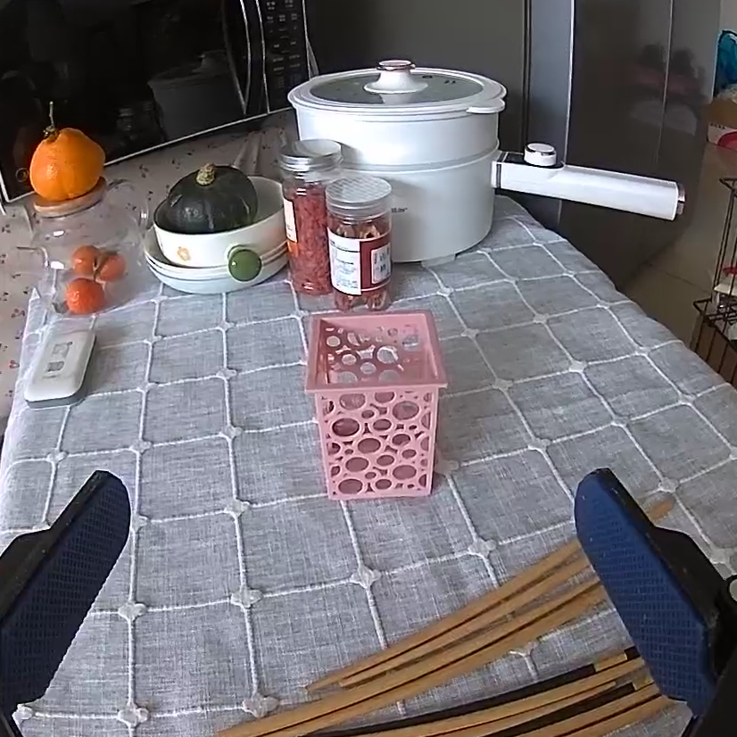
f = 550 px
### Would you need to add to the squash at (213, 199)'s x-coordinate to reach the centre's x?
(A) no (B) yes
(B) yes

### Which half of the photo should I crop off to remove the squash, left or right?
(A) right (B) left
(B) left

